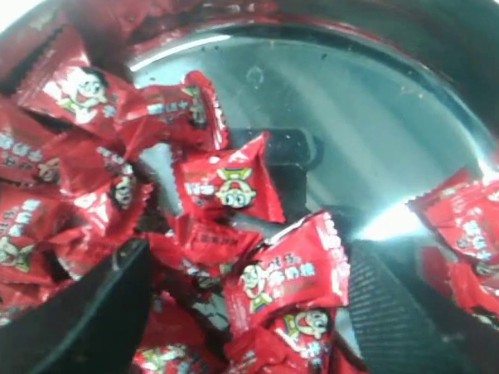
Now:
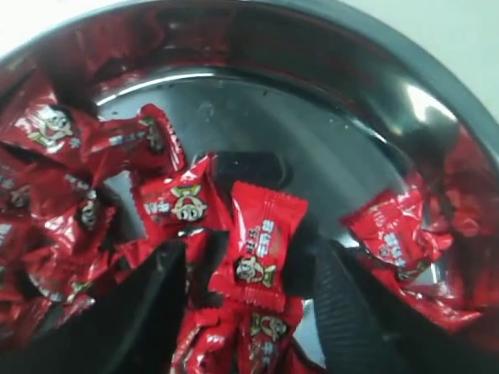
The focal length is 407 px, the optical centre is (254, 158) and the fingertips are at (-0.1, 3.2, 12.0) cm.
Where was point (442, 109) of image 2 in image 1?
out of view
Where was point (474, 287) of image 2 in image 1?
out of view
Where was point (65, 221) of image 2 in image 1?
[97, 198]
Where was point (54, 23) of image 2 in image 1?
out of view
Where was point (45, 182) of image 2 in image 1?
[76, 155]
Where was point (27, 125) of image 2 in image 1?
[57, 90]
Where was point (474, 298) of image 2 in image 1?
out of view
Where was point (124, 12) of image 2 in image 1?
out of view
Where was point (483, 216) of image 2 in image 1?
out of view
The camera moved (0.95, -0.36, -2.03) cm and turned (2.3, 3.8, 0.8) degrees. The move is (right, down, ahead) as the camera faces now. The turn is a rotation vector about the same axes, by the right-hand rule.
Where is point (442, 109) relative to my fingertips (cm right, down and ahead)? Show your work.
Same point in image 1: out of view, so can't triangulate
Depth by eye ≈ 13.7 cm
Right of the camera = (x − centre x) × depth ÷ focal length = (442 − 254) × 13.7 ÷ 407 = 6.3 cm
Down from the camera = (y − centre y) × depth ÷ focal length = (109 − 158) × 13.7 ÷ 407 = -1.6 cm
From the fingertips = (right, down, depth) − fingertips = (6.3, -1.6, 13.7) − (-0.1, 3.2, 12.0) = (6.4, -4.8, 1.7) cm
Is that point where the fingertips would close? no
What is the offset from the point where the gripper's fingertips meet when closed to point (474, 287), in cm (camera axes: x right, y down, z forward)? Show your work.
Same point in image 1: out of view, so can't triangulate
Depth by eye ≈ 15.2 cm
Right of the camera ≈ 8.1 cm
Down from the camera ≈ 4.7 cm
From the fingertips = (right, down, depth) − fingertips = (8.1, 4.7, 15.2) − (-0.1, 3.2, 12.0) = (8.2, 1.5, 3.2) cm
Is that point where the fingertips would close? no
